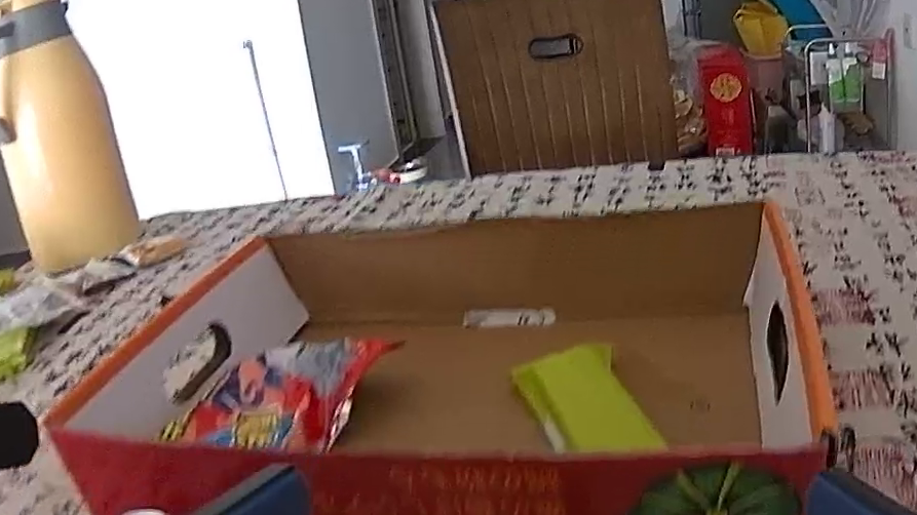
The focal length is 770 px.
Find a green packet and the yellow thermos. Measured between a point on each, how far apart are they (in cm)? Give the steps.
Green packet: pixel (584, 395), depth ≈ 34.4 cm
Yellow thermos: pixel (55, 128), depth ≈ 65.0 cm
Difference across the image ≈ 57.3 cm
Depth difference = 65.0 - 34.4 = 30.6 cm
Straight-line distance = √(difference across the image² + depth difference²) = √(57.3² + 30.6²) = 65.0 cm
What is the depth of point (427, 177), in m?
3.385
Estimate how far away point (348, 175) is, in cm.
303.7
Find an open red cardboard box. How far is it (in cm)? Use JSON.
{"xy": [476, 508], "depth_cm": 24.9}
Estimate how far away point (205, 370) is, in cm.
39.3
